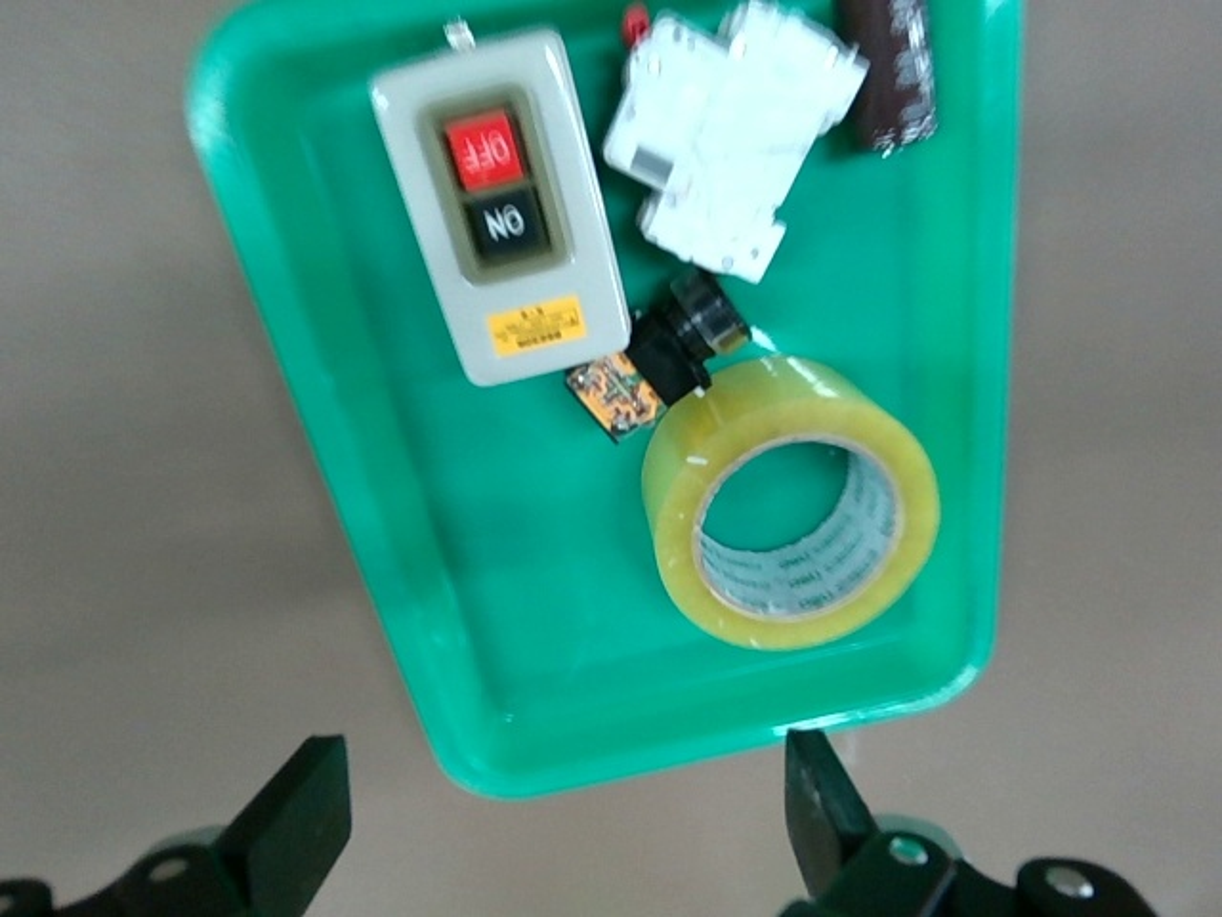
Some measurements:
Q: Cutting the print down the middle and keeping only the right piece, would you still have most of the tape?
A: yes
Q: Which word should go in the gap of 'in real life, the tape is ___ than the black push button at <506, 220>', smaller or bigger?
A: bigger
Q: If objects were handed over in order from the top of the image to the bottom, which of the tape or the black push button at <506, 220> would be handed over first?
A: the black push button
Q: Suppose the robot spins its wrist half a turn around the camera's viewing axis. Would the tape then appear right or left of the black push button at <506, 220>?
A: left
